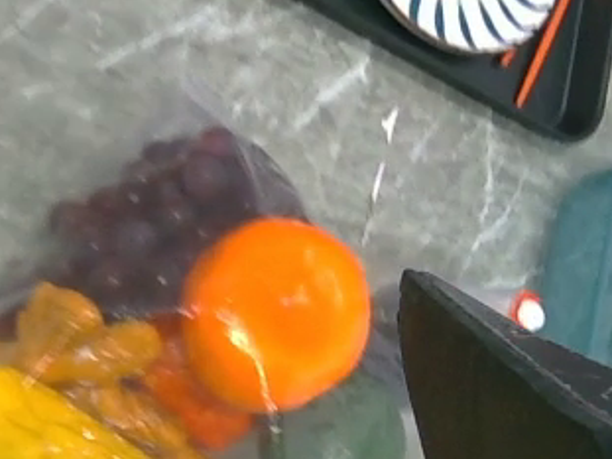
How wide is the round orange near [276, 300] from the gripper's point of view?
7.8 cm

What's the length of the vector from the round orange near [276, 300] to the food near [18, 442]?
11.8 cm

Checking: how far is the round orange near [276, 300] from my camera right now?
31.1 cm

